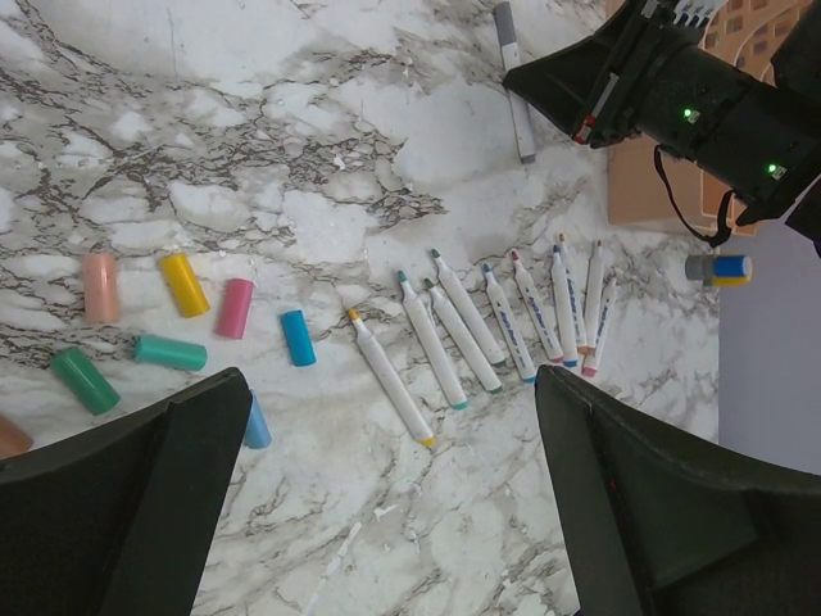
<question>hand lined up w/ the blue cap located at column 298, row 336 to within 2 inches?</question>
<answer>nope</answer>
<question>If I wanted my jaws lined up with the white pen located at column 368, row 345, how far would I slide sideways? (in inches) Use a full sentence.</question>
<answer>The side offset from the fingertips to the white pen located at column 368, row 345 works out to 0.8 inches to the left.</answer>
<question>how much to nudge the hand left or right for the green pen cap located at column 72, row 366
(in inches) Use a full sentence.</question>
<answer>The left/right gap between the gripper fingers and the green pen cap located at column 72, row 366 measures 5.4 inches to the left.</answer>
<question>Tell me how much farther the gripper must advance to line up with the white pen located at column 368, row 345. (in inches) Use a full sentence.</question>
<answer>The forward offset of the white pen located at column 368, row 345 from the gripper's fingertips along the tool axis is 4.0 inches.</answer>
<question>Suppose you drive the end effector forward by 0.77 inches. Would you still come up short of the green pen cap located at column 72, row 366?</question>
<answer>yep</answer>
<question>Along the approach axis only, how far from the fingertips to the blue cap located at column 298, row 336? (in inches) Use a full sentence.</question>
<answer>For the fingertips to be even with the blue cap located at column 298, row 336, the arm must advance 3.5 inches.</answer>
